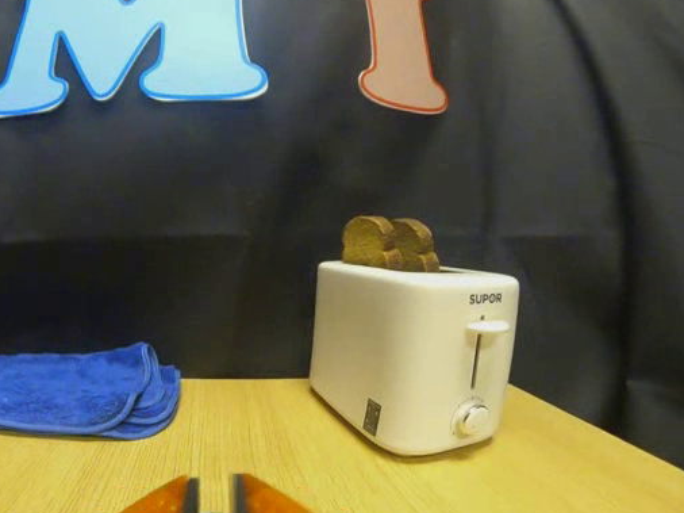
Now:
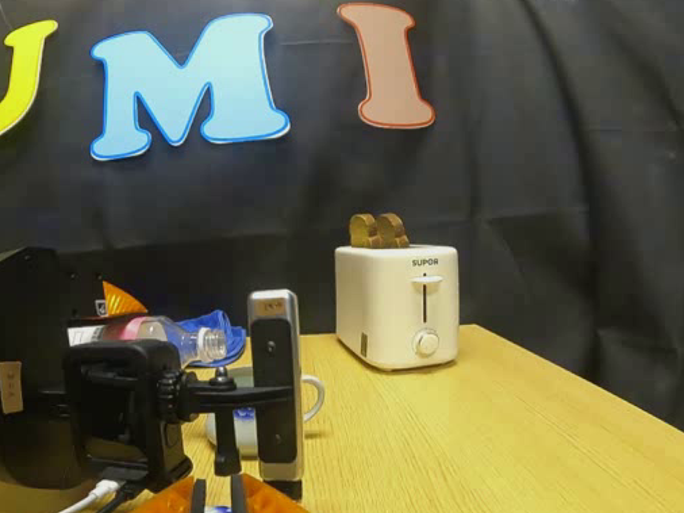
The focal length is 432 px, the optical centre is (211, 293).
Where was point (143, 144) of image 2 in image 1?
[57, 96]
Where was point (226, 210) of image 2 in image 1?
[162, 197]
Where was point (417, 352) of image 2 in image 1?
[455, 432]
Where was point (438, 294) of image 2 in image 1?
[494, 348]
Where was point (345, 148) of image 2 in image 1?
[335, 127]
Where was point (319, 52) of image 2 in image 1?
[314, 4]
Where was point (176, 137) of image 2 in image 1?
[104, 89]
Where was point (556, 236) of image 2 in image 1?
[583, 264]
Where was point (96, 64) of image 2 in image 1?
out of view
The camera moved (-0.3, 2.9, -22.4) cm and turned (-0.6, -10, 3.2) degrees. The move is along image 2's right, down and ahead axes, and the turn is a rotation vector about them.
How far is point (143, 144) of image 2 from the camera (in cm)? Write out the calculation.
Match in image 1: (57, 96)
Lens distortion: too large to triangulate
Depth ≈ 68.7 cm
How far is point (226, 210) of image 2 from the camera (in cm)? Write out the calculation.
Match in image 1: (162, 197)
Lens distortion: too large to triangulate
Depth ≈ 69.4 cm
